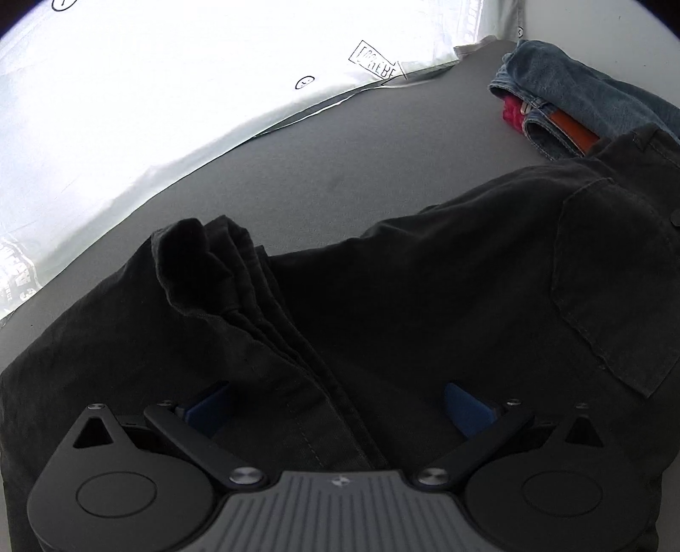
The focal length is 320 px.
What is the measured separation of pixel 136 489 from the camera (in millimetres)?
49

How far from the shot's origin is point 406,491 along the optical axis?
0.06m

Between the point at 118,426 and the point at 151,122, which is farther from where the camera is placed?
the point at 151,122

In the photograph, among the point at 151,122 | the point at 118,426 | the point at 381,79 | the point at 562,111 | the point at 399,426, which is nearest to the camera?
the point at 118,426

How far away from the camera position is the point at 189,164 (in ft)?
1.11

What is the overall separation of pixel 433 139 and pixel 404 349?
0.27 meters

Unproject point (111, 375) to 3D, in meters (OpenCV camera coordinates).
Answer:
(-0.111, 0.033, 0.124)

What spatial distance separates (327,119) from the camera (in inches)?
14.41

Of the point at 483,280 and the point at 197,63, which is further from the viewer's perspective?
the point at 197,63

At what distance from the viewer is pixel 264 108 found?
1.113 feet

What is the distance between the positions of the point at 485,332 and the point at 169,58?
363mm

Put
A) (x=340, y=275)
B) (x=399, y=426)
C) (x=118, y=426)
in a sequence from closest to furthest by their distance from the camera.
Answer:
(x=118, y=426) → (x=399, y=426) → (x=340, y=275)

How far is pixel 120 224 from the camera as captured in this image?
32.2 centimetres

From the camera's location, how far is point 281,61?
0.961 ft

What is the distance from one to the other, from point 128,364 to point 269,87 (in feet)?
1.16

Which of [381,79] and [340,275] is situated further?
[381,79]

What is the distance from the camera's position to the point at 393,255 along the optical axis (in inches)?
6.19

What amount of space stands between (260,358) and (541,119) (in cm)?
34.8

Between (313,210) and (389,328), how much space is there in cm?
15.3

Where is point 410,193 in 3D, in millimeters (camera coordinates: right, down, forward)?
(61, -99, 260)

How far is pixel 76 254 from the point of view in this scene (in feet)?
1.01

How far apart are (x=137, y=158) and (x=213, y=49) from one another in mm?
151

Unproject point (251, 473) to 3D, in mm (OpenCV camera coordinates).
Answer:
(-20, 37, 62)
